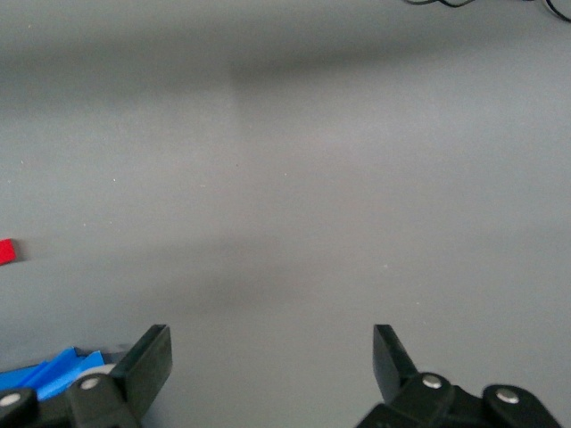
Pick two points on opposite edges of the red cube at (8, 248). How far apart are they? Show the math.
Real size ≈ 4.0 cm
Opposite edges: (8, 239), (8, 263)
Apparent size = 263 - 239 = 24 px
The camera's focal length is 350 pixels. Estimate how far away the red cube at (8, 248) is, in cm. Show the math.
Depth = focal length * real size / apparent size = 350 * 4.0 / 24 = 58.3 cm
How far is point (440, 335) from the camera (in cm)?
59.1
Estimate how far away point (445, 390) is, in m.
0.099
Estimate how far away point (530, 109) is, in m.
0.514
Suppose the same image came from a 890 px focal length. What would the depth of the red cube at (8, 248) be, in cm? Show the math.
Depth = focal length * real size / apparent size = 890 * 4.0 / 24 = 148.3 cm
